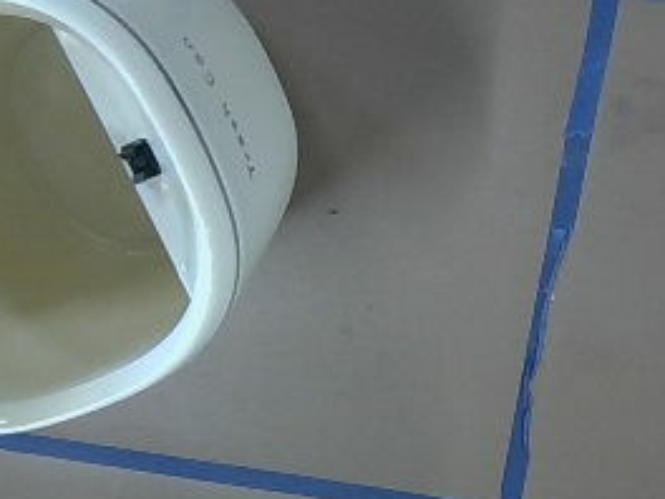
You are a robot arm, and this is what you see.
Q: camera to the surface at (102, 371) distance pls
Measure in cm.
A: Somewhere near 37.5 centimetres.
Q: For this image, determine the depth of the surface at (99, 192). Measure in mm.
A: Somewhere near 486 millimetres.
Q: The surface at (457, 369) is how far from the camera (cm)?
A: I'd estimate 48.8 centimetres.
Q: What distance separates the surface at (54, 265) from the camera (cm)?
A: It's about 47.5 centimetres away.
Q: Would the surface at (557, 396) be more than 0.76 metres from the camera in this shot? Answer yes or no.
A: No.
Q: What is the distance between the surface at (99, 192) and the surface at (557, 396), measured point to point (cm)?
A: Roughly 20.4 centimetres in a straight line.
